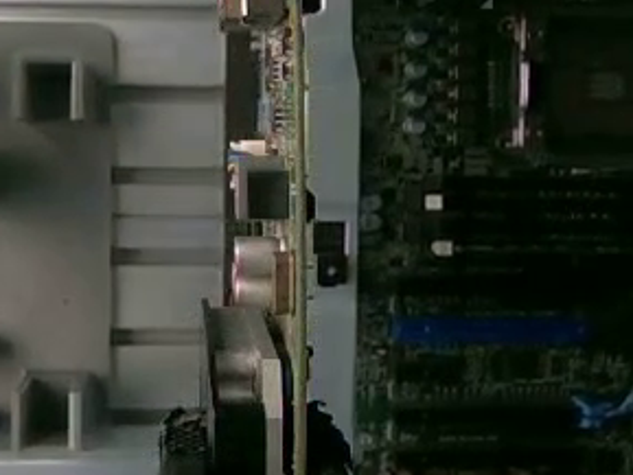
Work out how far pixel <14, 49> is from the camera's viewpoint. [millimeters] 397 millimeters.
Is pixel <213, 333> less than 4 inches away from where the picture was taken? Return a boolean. False
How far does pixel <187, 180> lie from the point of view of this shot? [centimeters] 41.7 centimeters.
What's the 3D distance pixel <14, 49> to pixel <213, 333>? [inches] 11.7 inches.
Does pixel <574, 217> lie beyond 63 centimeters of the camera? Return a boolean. False
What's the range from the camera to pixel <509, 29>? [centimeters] 41.8 centimeters.
